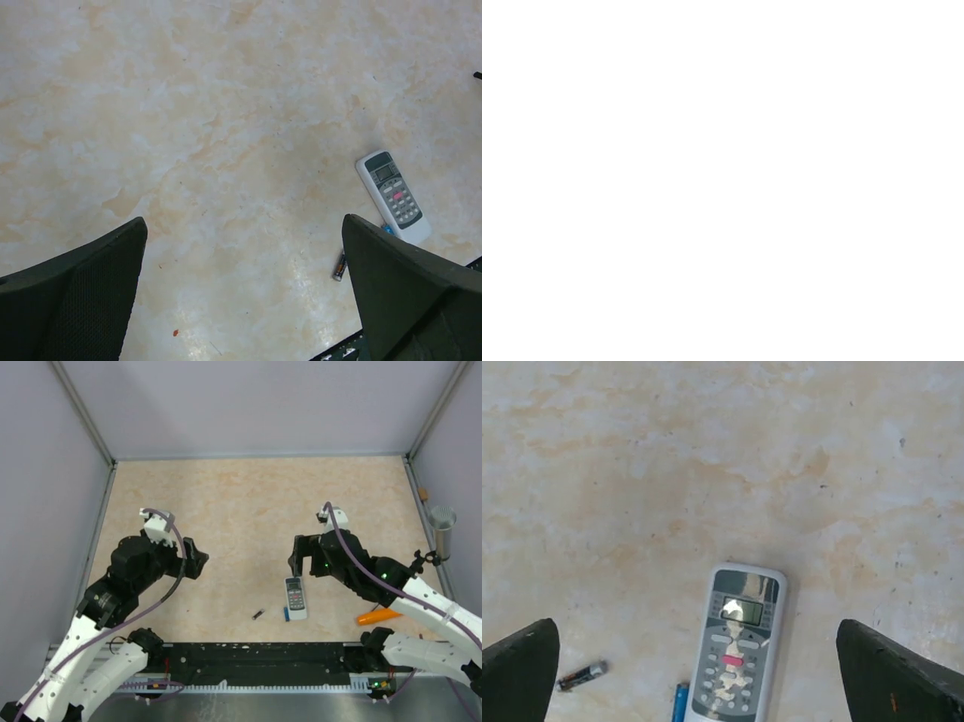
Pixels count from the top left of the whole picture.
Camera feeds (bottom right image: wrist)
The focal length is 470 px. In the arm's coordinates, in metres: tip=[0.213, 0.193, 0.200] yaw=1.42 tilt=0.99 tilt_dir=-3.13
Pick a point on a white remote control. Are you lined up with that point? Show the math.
White remote control: at (738, 660)
Spot straight below the gripper: (763, 619)
Offset right in the picture ≈ -0.018 m
Offset up in the picture ≈ -0.027 m
Picture right, in the arm's axes = (cos(yaw), sin(yaw)) = (cos(1.42), sin(1.42)) = (0.150, 0.989)
Picture up, in the arm's axes = (-sin(yaw), cos(yaw)) = (-0.989, 0.150)
Move = offset right × picture right + offset up × picture up = -0.018 × (0.150, 0.989) + (-0.027) × (-0.989, 0.150) = (0.024, -0.022) m
New position = tip + move = (0.213, 0.193) + (0.024, -0.022) = (0.237, 0.171) m
Length of the move = √(0.024² + (-0.022)²) = 0.033 m
Lined up (within 0.02 m)? 0.033 ≥ 0.02, so no
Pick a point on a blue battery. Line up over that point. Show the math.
Blue battery: at (680, 712)
Spot straight below the gripper: (763, 619)
Offset right in the picture ≈ -0.062 m
Offset up in the picture ≈ -0.067 m
Picture right, in the arm's axes = (cos(yaw), sin(yaw)) = (cos(1.42), sin(1.42)) = (0.150, 0.989)
Picture up, in the arm's axes = (-sin(yaw), cos(yaw)) = (-0.989, 0.150)
Move = offset right × picture right + offset up × picture up = -0.062 × (0.150, 0.989) + (-0.067) × (-0.989, 0.150) = (0.057, -0.071) m
New position = tip + move = (0.213, 0.193) + (0.057, -0.071) = (0.270, 0.122) m
Length of the move = √(0.057² + (-0.071)²) = 0.091 m
Lined up before the move (within 0.02 m)? 0.091 ≥ 0.02, so no
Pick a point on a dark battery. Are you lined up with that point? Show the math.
Dark battery: at (581, 674)
Spot straight below the gripper: (763, 619)
Offset right in the picture ≈ -0.140 m
Offset up in the picture ≈ -0.042 m
Picture right, in the arm's axes = (cos(yaw), sin(yaw)) = (cos(1.42), sin(1.42)) = (0.150, 0.989)
Picture up, in the arm's axes = (-sin(yaw), cos(yaw)) = (-0.989, 0.150)
Move = offset right × picture right + offset up × picture up = -0.140 × (0.150, 0.989) + (-0.042) × (-0.989, 0.150) = (0.021, -0.145) m
New position = tip + move = (0.213, 0.193) + (0.021, -0.145) = (0.234, 0.048) m
Length of the move = √(0.021² + (-0.145)²) = 0.147 m
Lined up (within 0.02 m)? 0.147 ≥ 0.02, so no
